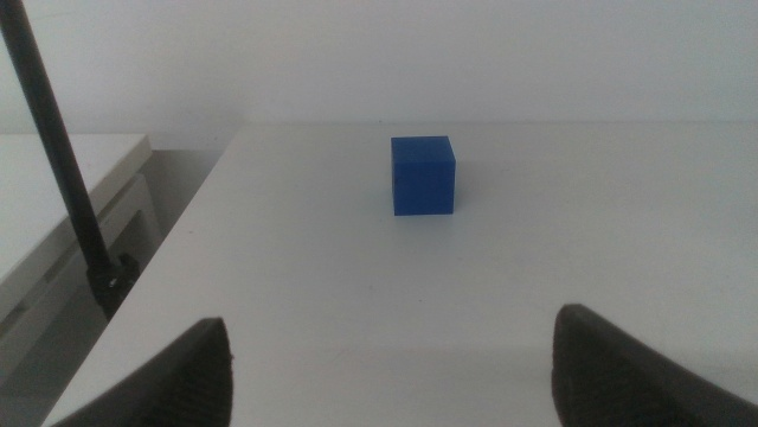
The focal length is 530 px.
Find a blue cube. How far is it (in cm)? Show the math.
Position in the image: (423, 174)
Endpoints: (423, 136), (423, 214)
Size in the image = 214 - 136 = 78 px
Physical size ≈ 6.6 cm
Distance from the camera = focal length · physical size / size in the image = 530 · 6.6 / 78 = 44.8 cm
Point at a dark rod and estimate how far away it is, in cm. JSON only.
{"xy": [65, 178], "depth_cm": 43.6}
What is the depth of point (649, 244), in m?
0.410
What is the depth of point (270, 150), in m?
0.591
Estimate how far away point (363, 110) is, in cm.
63.0
